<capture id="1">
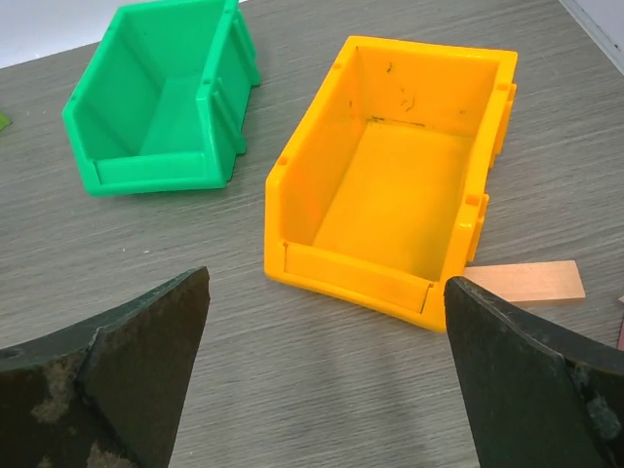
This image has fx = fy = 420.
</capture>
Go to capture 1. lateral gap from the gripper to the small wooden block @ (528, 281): Right 12 centimeters
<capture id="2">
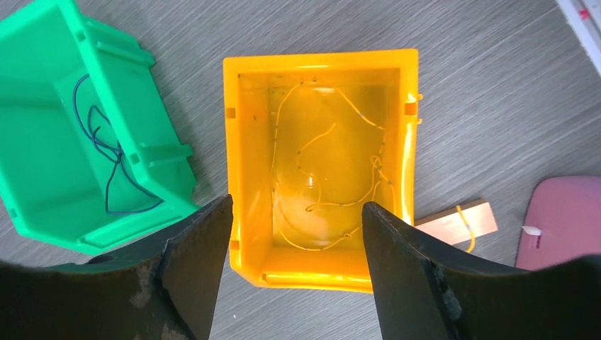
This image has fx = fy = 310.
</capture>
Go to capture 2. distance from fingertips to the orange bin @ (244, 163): 7 centimeters
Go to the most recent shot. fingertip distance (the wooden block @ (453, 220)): 16 centimeters
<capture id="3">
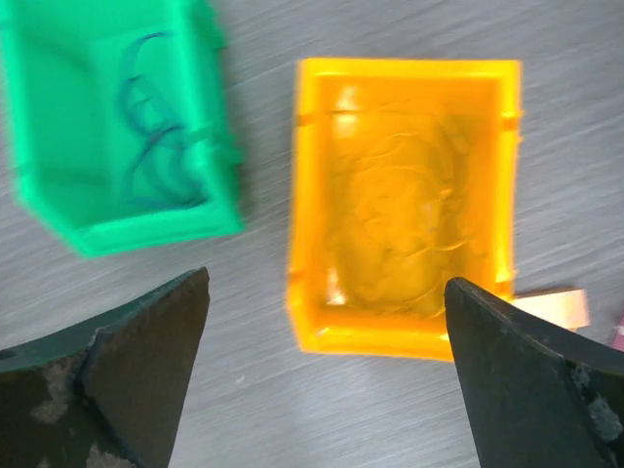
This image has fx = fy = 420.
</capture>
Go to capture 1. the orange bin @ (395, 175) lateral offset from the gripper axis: Right 5 centimeters
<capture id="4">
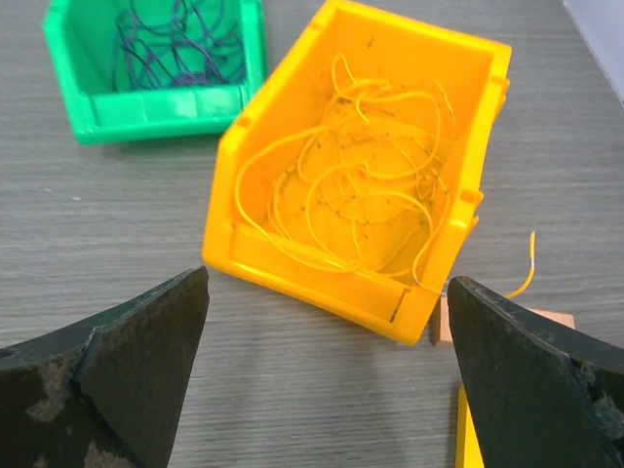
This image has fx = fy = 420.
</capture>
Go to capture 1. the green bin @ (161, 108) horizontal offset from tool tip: Left 17 centimeters
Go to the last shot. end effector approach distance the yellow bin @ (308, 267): 4 centimeters
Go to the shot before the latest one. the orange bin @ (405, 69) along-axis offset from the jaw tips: 14 centimeters
